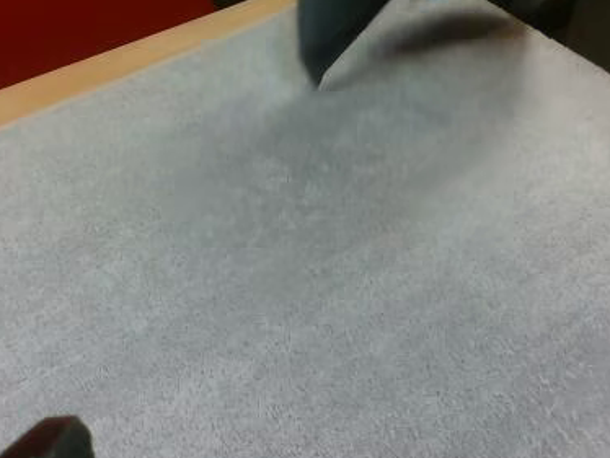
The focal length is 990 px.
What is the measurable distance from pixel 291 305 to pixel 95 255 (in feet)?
0.394

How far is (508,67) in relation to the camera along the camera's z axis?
0.751 metres

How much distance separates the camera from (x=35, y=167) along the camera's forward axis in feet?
2.093

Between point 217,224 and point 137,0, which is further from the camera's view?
point 137,0

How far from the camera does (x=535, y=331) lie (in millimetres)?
573

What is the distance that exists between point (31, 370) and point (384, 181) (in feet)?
0.836

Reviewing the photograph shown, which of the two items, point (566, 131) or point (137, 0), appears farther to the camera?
point (137, 0)

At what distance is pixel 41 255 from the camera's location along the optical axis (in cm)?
58.7

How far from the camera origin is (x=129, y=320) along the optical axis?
0.558 metres

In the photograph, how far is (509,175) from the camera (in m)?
0.666

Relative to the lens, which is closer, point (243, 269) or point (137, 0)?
point (243, 269)

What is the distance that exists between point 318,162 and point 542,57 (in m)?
0.219

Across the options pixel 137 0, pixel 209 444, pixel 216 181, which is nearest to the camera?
pixel 209 444

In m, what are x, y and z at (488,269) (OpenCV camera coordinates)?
(0.112, 0.025, 0.604)

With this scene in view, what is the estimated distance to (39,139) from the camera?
656 mm

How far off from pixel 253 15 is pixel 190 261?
0.867ft

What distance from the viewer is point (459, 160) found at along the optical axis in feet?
2.206

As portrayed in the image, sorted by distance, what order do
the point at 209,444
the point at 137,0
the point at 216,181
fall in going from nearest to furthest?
the point at 209,444, the point at 216,181, the point at 137,0

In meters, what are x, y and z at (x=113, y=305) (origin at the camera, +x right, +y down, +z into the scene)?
(-0.108, 0.043, 0.565)

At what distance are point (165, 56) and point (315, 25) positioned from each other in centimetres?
13.1

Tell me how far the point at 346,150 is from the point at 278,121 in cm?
5.4

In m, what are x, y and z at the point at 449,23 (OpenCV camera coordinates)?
(0.114, -0.162, 0.784)

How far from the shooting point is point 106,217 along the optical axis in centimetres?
61.1
